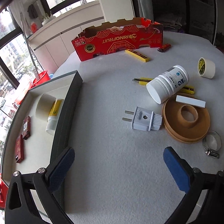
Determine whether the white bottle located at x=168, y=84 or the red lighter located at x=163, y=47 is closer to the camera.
the white bottle
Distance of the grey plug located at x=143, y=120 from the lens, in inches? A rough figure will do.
about 5 inches
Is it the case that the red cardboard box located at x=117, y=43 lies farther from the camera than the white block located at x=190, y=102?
yes
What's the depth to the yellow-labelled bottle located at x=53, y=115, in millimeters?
about 158 millimeters
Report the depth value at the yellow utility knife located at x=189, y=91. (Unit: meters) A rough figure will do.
about 0.15 meters
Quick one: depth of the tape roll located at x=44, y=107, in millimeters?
about 163 millimeters
